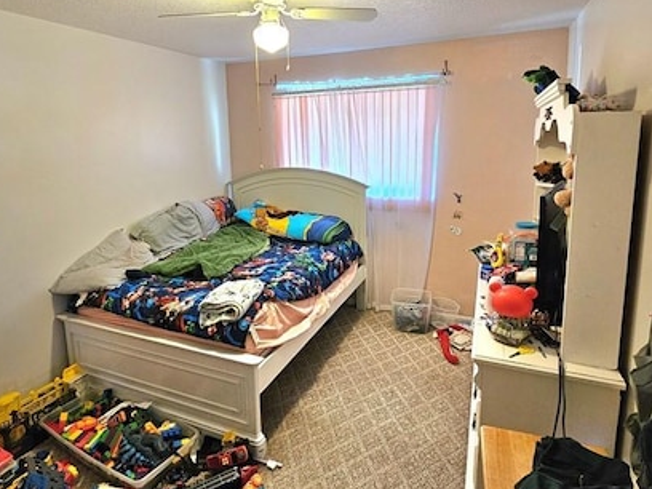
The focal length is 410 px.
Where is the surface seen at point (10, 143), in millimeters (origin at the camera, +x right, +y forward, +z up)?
(-1737, 2161, 566)

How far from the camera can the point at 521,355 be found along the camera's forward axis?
1766 mm

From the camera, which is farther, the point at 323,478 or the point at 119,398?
the point at 119,398

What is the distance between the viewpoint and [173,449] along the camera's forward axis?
2.12 meters

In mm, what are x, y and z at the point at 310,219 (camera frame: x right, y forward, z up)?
(-139, 3504, 231)

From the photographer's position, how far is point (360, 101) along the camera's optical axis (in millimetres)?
3435

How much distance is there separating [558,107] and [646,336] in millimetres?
1038

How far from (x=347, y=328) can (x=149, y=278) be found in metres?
1.66

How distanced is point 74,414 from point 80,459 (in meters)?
0.29

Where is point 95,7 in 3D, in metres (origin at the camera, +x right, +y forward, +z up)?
(-1.22, 2.02, 1.25)

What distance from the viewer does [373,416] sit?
8.18 ft

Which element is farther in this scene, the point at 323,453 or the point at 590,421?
the point at 323,453

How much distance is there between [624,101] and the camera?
5.05ft

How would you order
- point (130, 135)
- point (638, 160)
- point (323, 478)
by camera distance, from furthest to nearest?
point (130, 135) → point (323, 478) → point (638, 160)

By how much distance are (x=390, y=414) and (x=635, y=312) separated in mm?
1405

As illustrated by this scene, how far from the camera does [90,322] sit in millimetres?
2444

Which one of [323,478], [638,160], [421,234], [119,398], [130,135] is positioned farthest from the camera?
[421,234]

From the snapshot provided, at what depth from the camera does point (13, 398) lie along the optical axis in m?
2.24

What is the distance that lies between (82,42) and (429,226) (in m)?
2.87

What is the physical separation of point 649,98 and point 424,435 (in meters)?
1.86

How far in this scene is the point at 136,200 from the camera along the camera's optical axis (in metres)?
3.08

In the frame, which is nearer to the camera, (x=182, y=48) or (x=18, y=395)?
(x=18, y=395)

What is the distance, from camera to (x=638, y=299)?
1.52m
